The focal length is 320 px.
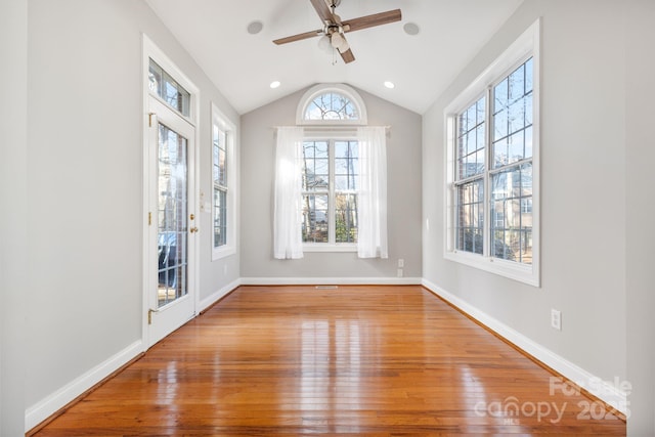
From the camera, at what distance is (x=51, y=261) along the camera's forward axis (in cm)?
160

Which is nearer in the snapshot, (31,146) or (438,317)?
(31,146)

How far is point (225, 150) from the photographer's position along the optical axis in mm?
4598

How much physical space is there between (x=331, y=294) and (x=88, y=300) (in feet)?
9.66

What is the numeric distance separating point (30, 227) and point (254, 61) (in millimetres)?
2907

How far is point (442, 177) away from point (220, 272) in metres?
3.09

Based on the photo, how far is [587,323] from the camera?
5.98 feet

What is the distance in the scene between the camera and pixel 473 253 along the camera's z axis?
3502 mm

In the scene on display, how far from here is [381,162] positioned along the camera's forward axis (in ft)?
15.9

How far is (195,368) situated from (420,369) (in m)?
1.49

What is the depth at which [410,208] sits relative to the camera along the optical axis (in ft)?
16.1

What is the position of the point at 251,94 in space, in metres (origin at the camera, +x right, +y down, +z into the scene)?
(-1.05, -1.70, 4.44)

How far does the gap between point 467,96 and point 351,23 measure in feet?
5.36

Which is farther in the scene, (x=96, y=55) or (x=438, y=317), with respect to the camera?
(x=438, y=317)

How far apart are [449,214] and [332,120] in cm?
225

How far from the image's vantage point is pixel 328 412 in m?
1.65

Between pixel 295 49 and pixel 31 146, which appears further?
pixel 295 49

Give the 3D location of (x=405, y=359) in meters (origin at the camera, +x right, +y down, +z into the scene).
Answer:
(0.55, 1.00, 2.29)

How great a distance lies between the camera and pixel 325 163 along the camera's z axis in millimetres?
5047

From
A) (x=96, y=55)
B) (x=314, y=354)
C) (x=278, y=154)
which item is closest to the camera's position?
(x=96, y=55)

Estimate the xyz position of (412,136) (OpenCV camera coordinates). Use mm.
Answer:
(1304, -1250, 4934)

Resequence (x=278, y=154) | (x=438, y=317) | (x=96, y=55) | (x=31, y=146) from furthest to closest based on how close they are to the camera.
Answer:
1. (x=278, y=154)
2. (x=438, y=317)
3. (x=96, y=55)
4. (x=31, y=146)

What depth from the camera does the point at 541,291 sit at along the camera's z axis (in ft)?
7.30
